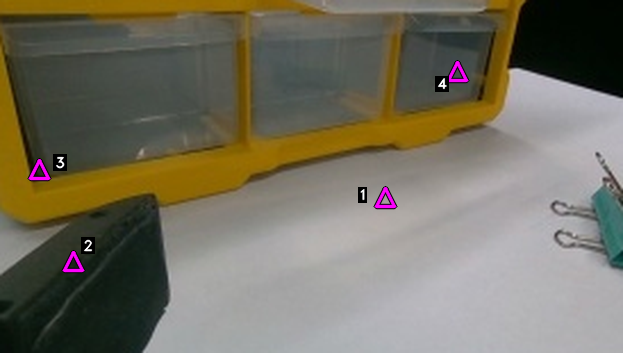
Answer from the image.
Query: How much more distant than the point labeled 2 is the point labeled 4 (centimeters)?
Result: 34.7cm
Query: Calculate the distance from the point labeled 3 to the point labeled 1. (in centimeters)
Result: 19.9cm
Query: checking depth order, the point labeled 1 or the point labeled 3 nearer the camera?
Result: the point labeled 3
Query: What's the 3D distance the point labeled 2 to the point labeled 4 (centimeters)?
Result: 39.4cm
